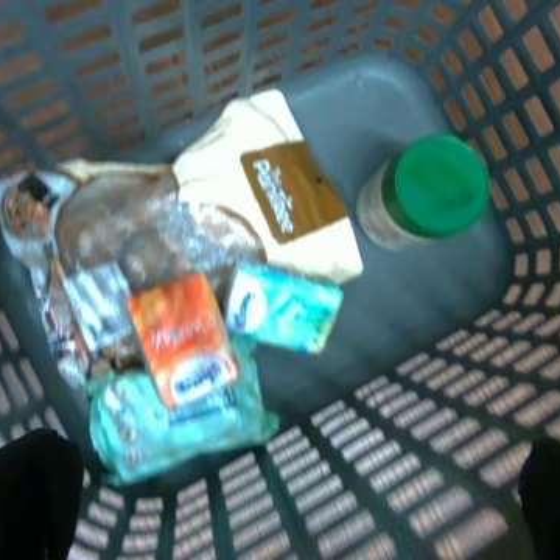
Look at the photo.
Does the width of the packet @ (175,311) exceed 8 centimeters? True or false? False.
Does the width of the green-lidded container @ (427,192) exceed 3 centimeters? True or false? True.
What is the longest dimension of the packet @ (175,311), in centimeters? 7.4 centimeters.
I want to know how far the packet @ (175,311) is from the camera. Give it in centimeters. 32.1 centimeters.
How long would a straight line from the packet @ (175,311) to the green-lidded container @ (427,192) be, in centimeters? 17.7 centimeters.
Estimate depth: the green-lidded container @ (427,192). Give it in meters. 0.320 meters.
